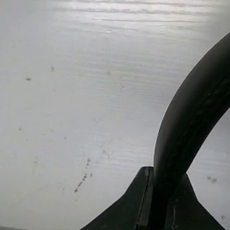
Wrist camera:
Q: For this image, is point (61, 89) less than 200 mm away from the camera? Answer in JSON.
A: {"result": false}
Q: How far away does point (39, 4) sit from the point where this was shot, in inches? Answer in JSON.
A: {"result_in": 12.3}
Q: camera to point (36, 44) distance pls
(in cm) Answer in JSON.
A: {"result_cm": 32.1}
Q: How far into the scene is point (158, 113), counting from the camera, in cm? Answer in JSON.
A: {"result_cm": 30.4}
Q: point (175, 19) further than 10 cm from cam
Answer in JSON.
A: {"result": true}
